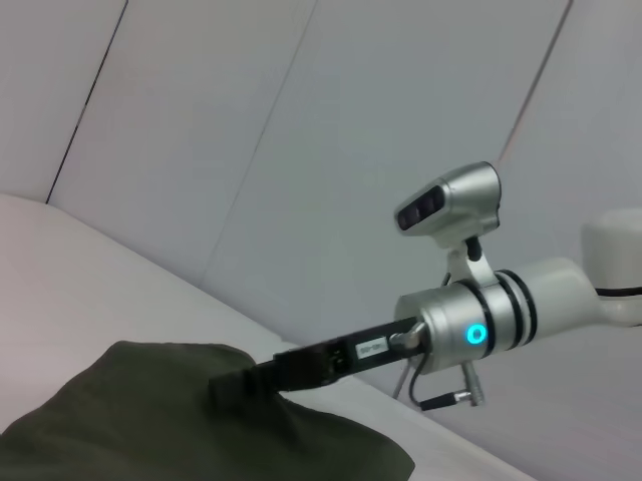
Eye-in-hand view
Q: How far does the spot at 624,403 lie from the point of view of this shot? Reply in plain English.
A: Close to 29.9 in.
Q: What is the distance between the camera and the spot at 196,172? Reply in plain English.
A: 42.5 in from the camera.
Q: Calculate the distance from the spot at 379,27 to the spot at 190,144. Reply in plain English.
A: About 15.1 in.
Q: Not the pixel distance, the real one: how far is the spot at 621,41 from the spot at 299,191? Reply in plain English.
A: 19.6 in or so.
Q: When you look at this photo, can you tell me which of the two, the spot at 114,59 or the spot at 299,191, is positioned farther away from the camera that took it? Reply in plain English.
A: The farther one is the spot at 114,59.
